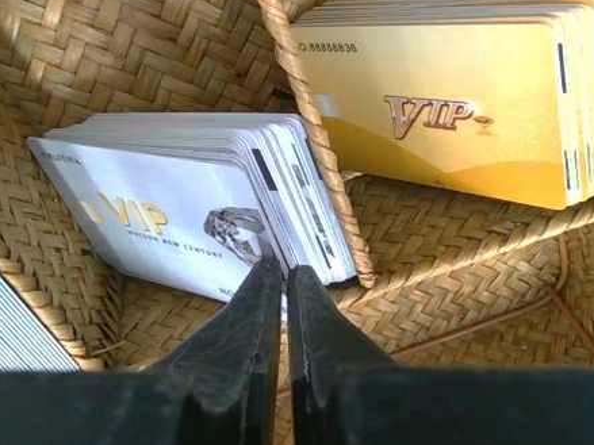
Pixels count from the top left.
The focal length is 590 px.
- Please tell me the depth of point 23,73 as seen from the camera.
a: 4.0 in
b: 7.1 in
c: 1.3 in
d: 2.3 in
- b
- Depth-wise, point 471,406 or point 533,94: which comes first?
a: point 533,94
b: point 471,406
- b
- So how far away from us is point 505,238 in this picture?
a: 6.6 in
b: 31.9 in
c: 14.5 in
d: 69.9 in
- a
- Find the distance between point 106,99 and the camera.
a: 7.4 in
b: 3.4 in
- a
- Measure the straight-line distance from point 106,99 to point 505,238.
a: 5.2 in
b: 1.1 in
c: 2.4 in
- a
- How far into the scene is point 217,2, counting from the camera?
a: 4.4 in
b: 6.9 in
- b
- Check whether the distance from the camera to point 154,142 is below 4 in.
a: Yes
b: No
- b
